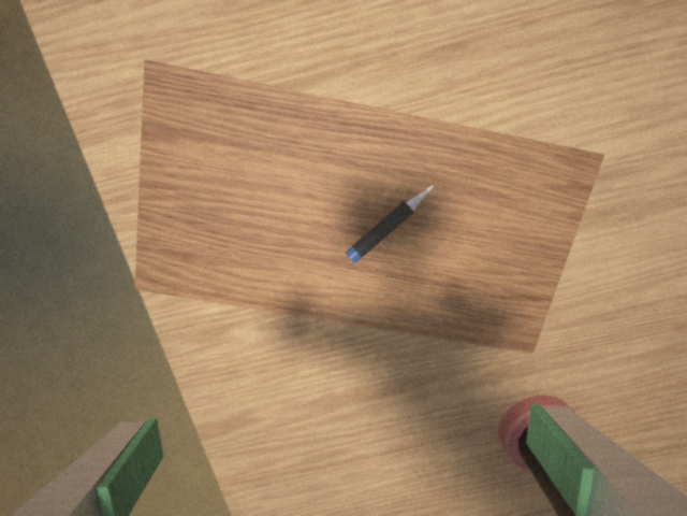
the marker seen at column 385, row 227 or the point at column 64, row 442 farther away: the point at column 64, row 442
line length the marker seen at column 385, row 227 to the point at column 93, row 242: 960 mm
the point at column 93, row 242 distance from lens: 980 mm
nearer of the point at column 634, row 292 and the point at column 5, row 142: the point at column 634, row 292
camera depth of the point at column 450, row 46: 313 mm
